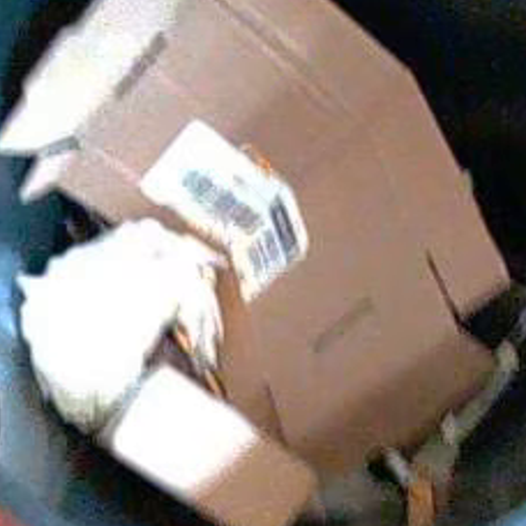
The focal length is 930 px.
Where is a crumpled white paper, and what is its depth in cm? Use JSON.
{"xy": [98, 317], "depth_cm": 47.5}
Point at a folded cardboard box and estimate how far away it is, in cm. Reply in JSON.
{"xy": [303, 250], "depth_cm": 44.6}
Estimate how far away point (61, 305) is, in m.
0.475
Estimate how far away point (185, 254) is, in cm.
47.1
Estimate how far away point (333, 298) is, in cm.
43.7
